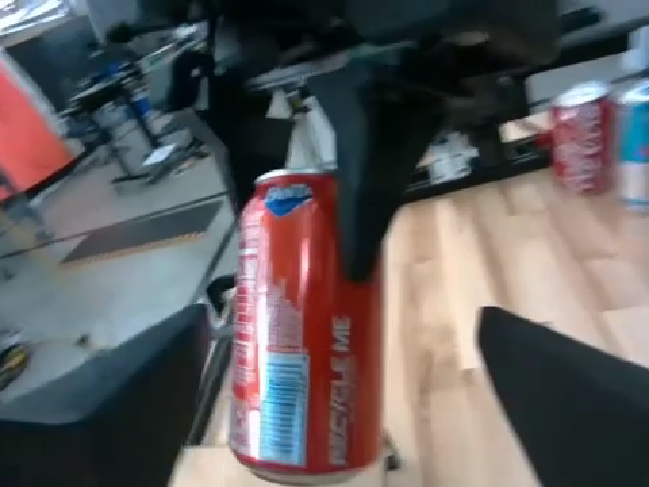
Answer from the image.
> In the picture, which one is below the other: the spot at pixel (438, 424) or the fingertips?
The spot at pixel (438, 424) appears below the fingertips in the picture.
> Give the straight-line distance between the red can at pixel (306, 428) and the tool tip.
I'd put it at 68 mm.
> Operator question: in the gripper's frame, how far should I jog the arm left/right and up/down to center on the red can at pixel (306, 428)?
Move 10 mm left and 60 mm down.
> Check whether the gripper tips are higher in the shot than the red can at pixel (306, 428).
Yes.
